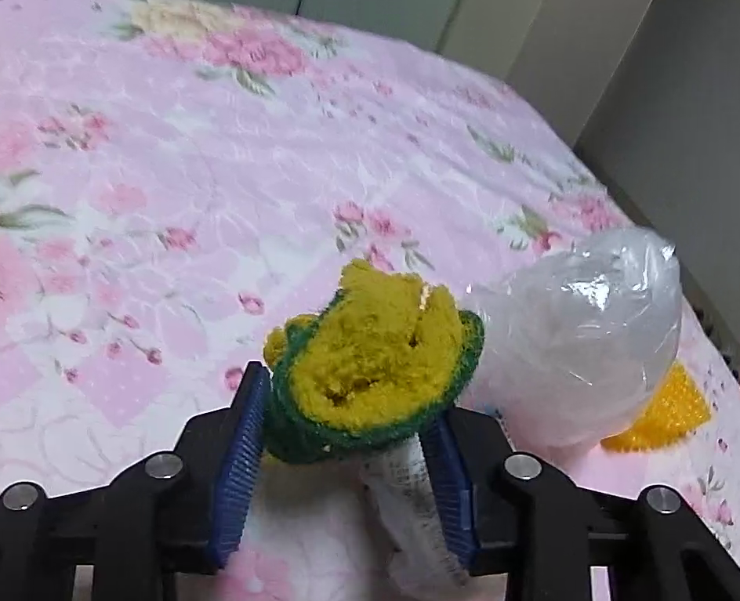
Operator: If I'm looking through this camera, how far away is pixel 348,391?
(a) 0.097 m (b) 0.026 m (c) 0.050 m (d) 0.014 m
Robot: (a)
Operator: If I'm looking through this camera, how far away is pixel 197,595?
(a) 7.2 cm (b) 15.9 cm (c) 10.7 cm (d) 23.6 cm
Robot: (c)
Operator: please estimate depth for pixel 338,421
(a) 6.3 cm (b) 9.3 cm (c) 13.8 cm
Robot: (b)
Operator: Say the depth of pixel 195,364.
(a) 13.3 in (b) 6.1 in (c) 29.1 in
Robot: (b)
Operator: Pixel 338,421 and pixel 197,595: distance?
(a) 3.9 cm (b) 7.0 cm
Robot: (b)
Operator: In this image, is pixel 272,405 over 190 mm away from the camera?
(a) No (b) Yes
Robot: (a)
